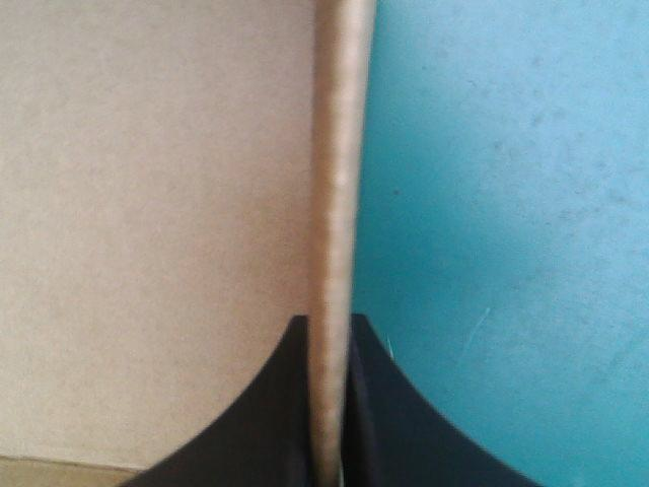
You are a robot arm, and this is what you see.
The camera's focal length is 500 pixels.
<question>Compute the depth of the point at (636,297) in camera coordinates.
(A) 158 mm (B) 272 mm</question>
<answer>(A) 158 mm</answer>
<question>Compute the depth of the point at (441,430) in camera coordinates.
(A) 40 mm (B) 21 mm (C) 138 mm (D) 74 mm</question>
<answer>(D) 74 mm</answer>
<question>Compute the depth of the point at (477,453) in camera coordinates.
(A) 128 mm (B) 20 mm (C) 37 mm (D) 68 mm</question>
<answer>(D) 68 mm</answer>
